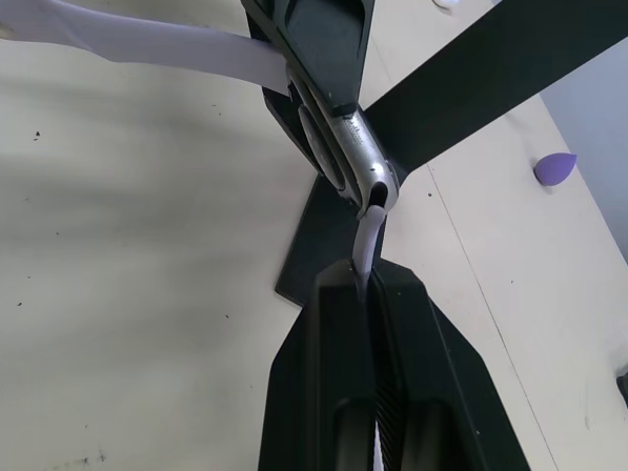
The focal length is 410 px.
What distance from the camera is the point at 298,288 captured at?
0.628ft

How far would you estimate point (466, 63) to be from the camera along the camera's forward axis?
19.4 cm

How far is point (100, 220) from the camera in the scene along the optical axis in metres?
0.151

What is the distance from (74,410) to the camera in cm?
12.4

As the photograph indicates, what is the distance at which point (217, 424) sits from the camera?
0.148 m

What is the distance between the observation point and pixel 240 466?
0.484 feet

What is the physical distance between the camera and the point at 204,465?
14.0 cm

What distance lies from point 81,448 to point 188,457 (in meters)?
0.033

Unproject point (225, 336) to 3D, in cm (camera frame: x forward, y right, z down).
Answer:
(16.4, -3.5, 4.0)

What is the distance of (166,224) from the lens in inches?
6.55

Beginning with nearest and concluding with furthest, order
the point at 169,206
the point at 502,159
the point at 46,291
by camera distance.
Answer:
the point at 46,291 < the point at 169,206 < the point at 502,159

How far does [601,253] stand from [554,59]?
439 millimetres

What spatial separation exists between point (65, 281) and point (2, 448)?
4.9 cm

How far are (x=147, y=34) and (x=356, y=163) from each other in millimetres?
55

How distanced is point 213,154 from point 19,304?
0.101m

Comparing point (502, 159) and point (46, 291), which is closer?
point (46, 291)

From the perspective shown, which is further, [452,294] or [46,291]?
[452,294]

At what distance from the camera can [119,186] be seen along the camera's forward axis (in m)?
0.160

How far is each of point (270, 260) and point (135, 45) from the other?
4.59 inches

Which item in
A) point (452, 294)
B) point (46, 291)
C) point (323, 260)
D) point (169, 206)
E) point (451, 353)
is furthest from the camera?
point (452, 294)

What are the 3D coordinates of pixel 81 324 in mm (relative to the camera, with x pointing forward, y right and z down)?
(134, -75, 29)

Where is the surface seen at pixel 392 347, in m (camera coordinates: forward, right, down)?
(0.065, 0.012, 0.017)

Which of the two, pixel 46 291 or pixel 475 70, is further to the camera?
pixel 475 70
